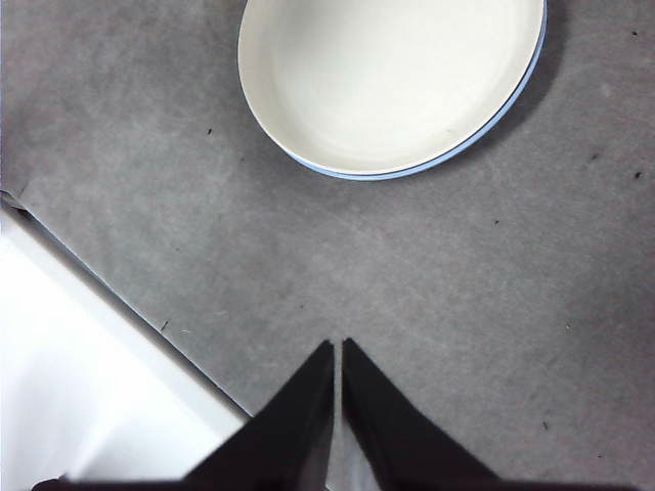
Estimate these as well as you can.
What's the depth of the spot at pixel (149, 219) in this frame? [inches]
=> Approximately 14.9 inches.
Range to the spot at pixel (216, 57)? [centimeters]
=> Approximately 39.0 centimeters.
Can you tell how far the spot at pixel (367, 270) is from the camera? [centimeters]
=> Its depth is about 30.5 centimeters.
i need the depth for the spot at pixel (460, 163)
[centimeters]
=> Looks like 29.7 centimeters.
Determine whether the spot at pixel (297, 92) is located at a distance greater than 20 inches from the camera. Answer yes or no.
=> No.
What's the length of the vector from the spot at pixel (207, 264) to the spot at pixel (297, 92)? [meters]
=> Roughly 0.146 meters.
